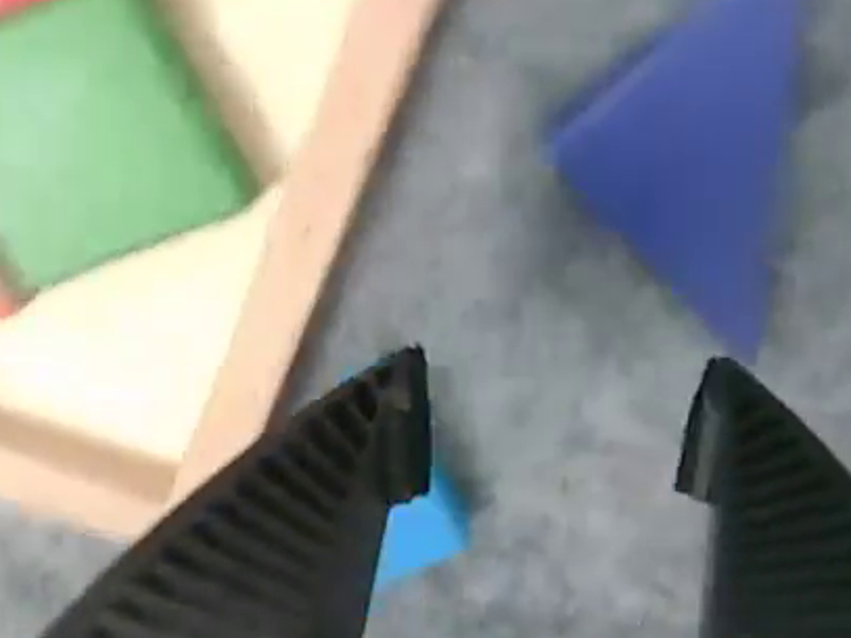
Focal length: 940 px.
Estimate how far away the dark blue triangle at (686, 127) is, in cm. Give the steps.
True span ≈ 3.0 cm
Endpoints: (575, 111), (786, 143)
Span in the image = √((786 − 575)² + (143 − 111)²) = 213 px
Distance = focal length × true span / span in the image = 940 × 3.0 / 213 = 13.2 cm
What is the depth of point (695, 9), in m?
0.126
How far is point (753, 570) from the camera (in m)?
0.089
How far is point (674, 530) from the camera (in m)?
0.160
